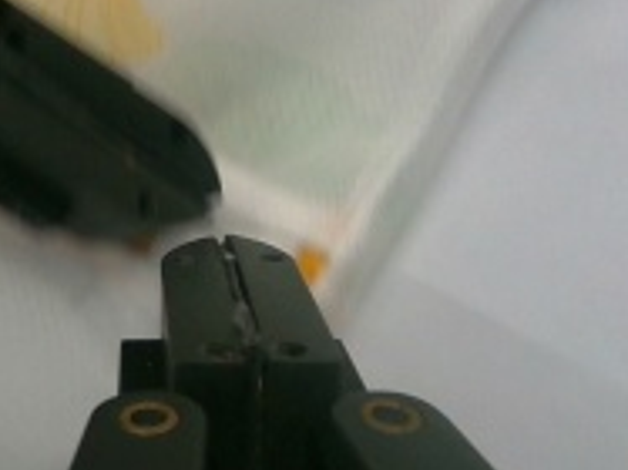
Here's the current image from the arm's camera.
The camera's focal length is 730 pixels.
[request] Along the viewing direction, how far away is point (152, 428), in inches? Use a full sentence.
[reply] The camera sees point (152, 428) at a depth of 2.5 in.
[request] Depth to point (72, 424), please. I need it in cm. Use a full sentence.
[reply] In camera coordinates, point (72, 424) has a depth of 10.3 cm.
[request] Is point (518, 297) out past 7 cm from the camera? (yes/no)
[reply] yes
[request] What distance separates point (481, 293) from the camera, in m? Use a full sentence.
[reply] From the viewpoint of this photo, point (481, 293) is 0.110 m away.
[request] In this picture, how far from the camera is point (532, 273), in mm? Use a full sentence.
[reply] Seen from the camera, point (532, 273) lies at a depth of 111 mm.
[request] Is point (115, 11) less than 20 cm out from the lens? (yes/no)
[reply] yes
